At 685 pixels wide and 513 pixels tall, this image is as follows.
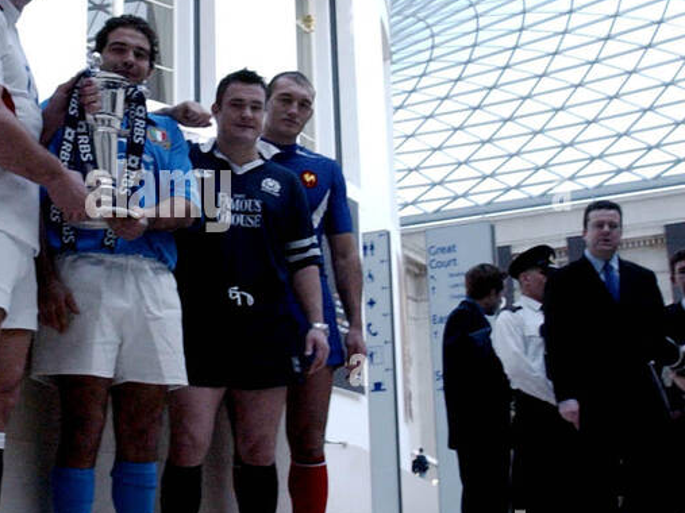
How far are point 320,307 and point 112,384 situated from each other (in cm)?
115

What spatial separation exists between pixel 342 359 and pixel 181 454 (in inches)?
45.8

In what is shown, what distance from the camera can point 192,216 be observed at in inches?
184

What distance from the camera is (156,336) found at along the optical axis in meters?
4.44

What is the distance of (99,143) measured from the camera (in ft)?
14.5

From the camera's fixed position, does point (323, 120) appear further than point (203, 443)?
Yes

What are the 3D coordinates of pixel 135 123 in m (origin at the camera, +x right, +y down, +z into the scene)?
(-0.78, -0.51, 4.56)

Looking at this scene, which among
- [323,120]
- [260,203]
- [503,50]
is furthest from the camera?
[503,50]

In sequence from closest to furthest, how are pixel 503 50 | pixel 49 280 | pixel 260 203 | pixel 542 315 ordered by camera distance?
pixel 49 280 → pixel 260 203 → pixel 542 315 → pixel 503 50

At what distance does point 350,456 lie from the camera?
19.9m

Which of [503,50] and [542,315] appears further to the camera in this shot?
[503,50]

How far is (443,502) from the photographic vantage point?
1304 centimetres

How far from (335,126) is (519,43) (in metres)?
18.9

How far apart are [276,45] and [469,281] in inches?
493

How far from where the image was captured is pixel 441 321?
14.9 metres

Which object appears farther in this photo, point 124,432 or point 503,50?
point 503,50

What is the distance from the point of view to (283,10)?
830 inches

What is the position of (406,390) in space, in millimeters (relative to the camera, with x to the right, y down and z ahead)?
(1262, 2784, 25653)

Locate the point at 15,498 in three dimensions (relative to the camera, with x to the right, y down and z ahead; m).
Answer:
(-1.24, 0.93, 4.51)

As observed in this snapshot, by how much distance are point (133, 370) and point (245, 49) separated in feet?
52.8

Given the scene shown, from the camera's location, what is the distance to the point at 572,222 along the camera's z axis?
39.8 m

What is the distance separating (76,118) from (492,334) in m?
4.64

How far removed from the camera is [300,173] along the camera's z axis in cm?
579
